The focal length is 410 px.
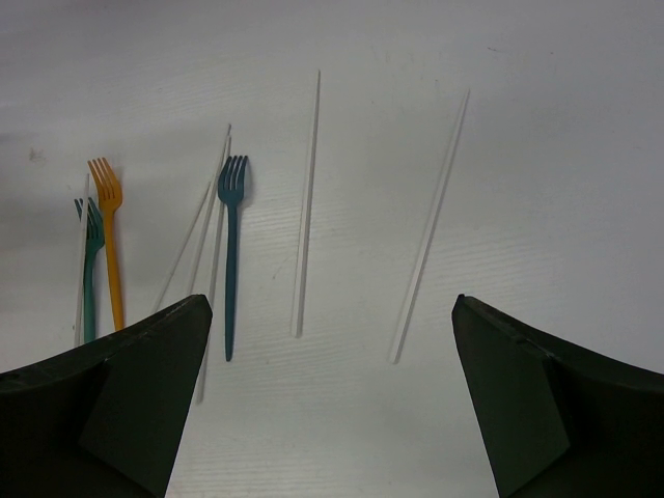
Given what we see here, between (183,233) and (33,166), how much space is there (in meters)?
0.175

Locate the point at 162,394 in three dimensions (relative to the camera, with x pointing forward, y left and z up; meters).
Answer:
(0.110, 0.045, -0.040)

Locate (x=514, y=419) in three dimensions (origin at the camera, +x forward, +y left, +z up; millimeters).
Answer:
(99, -45, -42)

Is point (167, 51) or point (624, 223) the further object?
point (167, 51)

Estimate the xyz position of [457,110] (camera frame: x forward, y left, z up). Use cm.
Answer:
(33.8, -10.7, 11.4)

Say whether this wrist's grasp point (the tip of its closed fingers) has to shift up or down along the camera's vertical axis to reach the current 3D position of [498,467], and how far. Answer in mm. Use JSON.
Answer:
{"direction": "down", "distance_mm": 38}

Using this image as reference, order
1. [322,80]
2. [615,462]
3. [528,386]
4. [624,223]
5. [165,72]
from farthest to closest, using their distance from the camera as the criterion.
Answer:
[165,72], [322,80], [624,223], [528,386], [615,462]

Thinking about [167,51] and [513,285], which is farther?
[167,51]

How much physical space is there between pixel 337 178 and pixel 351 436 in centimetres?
20.6

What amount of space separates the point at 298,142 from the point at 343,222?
0.082 m

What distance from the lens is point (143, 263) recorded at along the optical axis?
0.360 meters

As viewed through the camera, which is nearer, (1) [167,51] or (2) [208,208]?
(2) [208,208]

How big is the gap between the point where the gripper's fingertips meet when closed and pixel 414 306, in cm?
18.6

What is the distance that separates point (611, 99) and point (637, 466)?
0.349 meters

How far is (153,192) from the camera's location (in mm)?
369

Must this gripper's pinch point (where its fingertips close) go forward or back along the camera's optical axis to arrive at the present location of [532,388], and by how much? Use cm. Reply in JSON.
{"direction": "back", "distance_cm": 6.0}

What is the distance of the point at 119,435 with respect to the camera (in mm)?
88

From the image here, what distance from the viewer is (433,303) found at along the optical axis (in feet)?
1.045

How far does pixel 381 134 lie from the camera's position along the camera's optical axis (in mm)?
345

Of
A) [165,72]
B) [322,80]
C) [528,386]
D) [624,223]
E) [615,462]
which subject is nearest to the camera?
[615,462]

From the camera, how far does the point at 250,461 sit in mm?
322

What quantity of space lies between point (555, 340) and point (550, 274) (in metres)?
0.240

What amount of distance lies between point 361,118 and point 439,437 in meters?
0.262

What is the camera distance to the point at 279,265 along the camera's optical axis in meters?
0.341

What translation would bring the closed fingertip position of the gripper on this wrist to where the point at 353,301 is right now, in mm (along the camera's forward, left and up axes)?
(179, -20, -22)

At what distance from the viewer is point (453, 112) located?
338mm

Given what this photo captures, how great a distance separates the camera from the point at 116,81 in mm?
392
